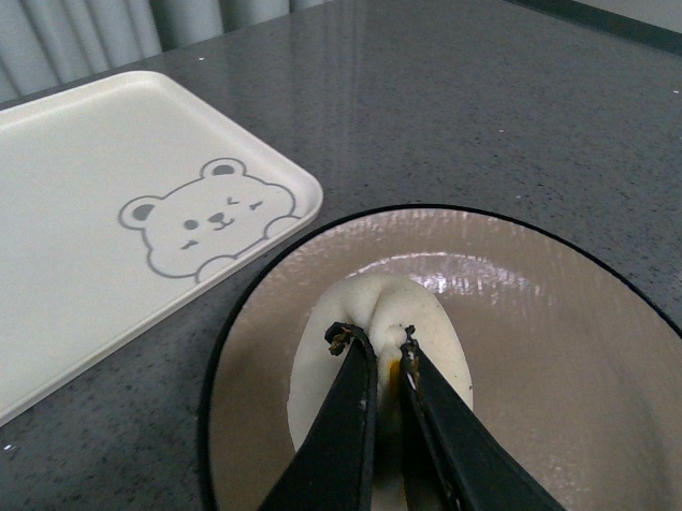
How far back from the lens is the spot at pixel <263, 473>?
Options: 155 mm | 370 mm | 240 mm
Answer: 155 mm
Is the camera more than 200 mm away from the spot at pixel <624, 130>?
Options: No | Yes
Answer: Yes
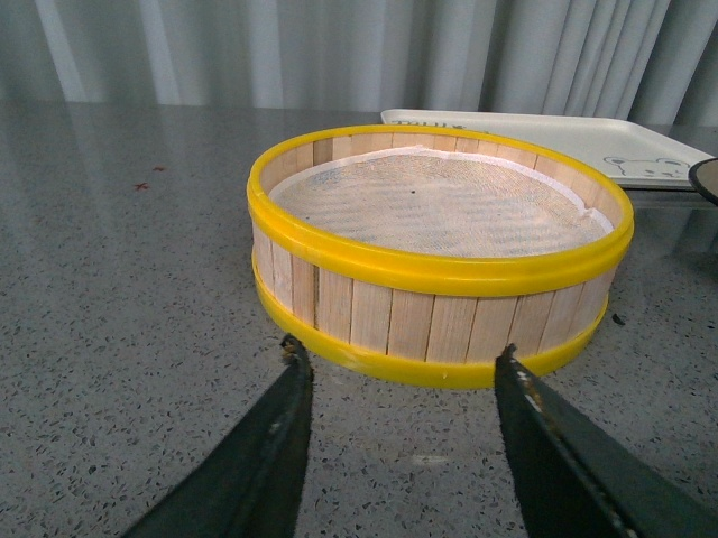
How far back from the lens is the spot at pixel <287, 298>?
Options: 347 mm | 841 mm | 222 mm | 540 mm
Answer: 222 mm
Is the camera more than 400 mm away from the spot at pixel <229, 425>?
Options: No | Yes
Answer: No
